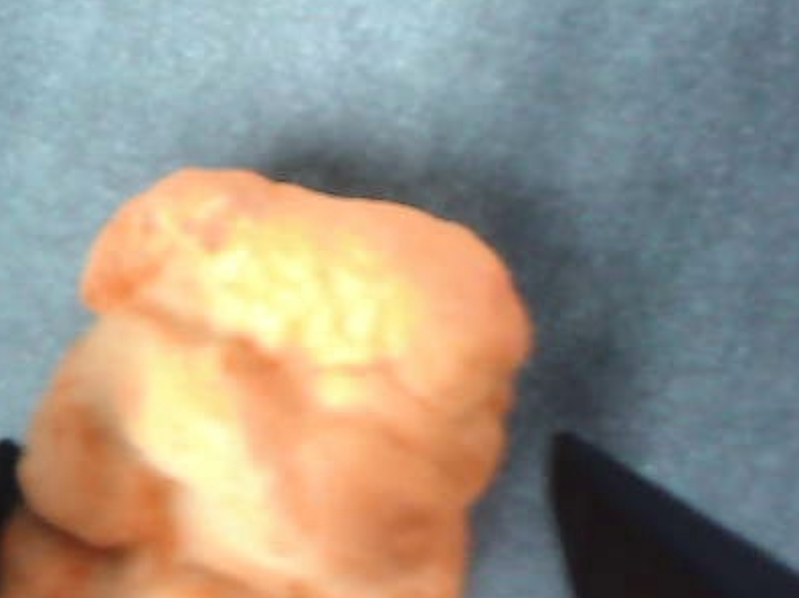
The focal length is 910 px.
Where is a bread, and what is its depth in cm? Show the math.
Position in the image: (265, 441)
Edge pixels: (32, 426), (466, 541)
Apparent size = sqrt((466 - 32)**2 + (541 - 426)**2) = 449 px
True size ~ 5.2 cm
Depth = focal length * true size / apparent size = 910 * 5.2 / 449 = 10.5 cm
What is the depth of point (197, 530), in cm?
9.8
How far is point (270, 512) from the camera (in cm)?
9.6
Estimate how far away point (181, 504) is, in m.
0.099
